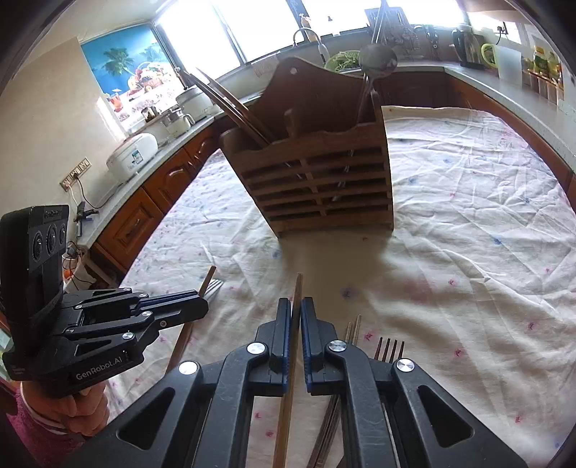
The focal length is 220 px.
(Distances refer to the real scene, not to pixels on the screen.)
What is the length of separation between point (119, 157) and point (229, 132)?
1.23m

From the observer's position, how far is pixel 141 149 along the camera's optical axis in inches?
39.87

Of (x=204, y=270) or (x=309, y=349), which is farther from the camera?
(x=204, y=270)

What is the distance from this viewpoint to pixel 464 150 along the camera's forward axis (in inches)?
9.80

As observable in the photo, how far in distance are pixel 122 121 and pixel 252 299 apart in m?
1.91

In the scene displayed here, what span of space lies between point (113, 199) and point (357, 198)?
1.28 m

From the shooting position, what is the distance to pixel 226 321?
0.22m

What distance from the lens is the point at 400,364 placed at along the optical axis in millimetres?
64

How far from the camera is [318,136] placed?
0.16 meters

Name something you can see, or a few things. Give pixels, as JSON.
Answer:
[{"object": "darker wooden chopstick", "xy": [297, 292]}, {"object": "metal ladle", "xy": [376, 61]}]

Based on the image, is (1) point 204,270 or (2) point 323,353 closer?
(2) point 323,353

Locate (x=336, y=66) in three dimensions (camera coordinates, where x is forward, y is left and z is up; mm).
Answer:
(999, -268, 1102)

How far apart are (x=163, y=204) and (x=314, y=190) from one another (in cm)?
108.4

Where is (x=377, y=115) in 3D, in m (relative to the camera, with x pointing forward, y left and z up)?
(0.134, -0.062, 0.098)

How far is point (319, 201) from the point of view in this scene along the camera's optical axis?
21.5 cm

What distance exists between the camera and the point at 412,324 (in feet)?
0.49

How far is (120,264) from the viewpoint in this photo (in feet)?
2.61

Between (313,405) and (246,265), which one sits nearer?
(313,405)
